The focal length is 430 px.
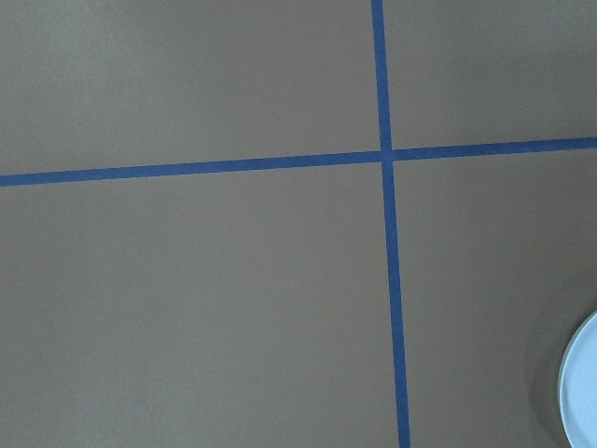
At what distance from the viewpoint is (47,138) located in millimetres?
379

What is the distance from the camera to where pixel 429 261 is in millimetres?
367

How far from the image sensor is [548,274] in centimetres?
36.3

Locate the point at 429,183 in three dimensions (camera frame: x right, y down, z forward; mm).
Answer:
(110, -37, 367)

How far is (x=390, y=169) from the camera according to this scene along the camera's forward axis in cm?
37.0

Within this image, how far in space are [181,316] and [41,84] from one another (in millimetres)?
238

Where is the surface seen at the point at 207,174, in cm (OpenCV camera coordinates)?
(-7.9, -4.5, 37.4)

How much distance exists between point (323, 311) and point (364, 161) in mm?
133

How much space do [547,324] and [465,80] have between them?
0.216m

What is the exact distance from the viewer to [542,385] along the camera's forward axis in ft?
1.184

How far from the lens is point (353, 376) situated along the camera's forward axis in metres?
0.368

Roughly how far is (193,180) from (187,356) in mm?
152

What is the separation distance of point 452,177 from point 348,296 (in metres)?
0.133

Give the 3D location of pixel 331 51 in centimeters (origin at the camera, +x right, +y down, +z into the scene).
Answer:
(2.8, -14.9, 36.9)

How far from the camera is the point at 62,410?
0.381 metres

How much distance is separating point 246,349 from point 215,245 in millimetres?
93

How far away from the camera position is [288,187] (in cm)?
37.1

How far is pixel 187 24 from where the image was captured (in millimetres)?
373
